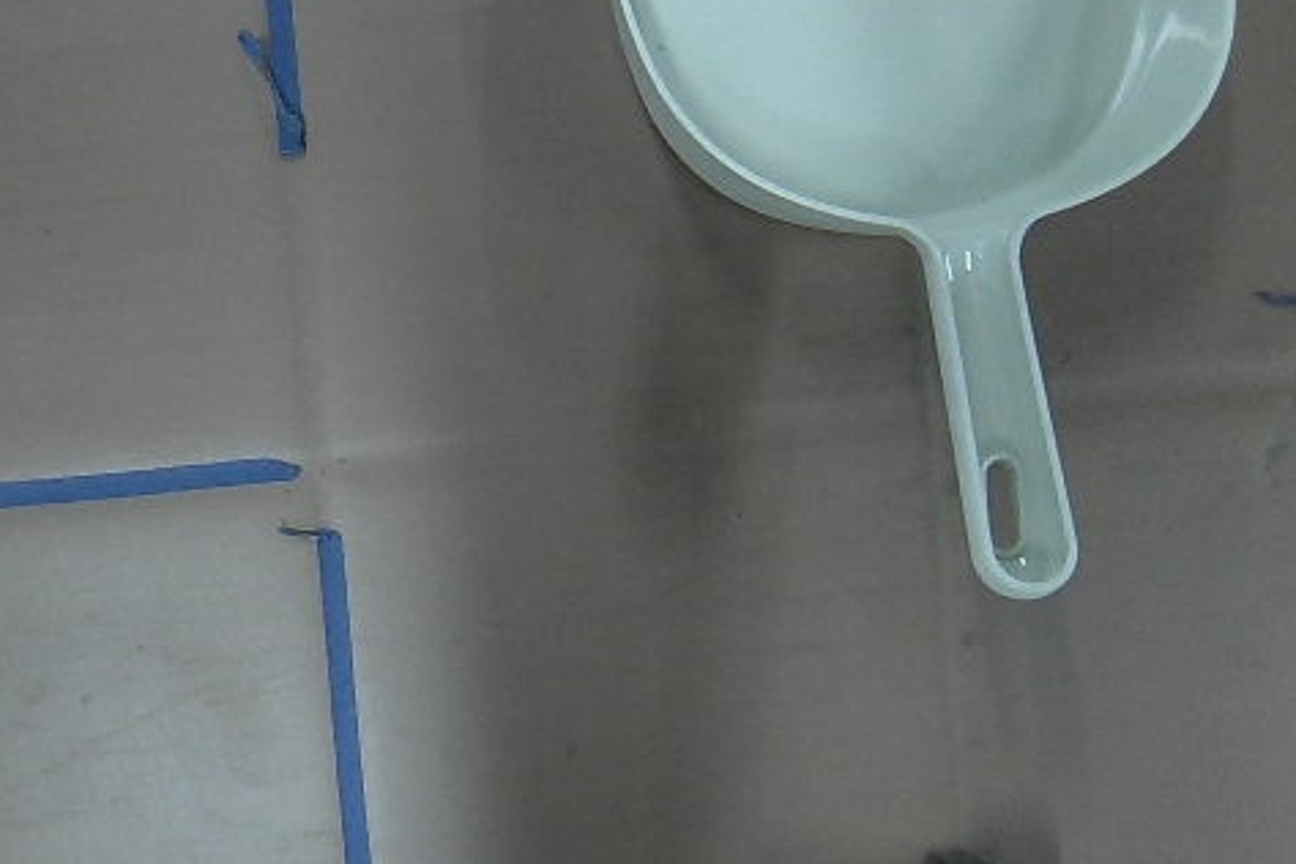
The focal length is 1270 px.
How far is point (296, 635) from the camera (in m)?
0.498
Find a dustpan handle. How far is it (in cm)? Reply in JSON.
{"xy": [993, 389], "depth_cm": 42.2}
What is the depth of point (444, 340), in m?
0.497
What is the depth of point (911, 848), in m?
0.497
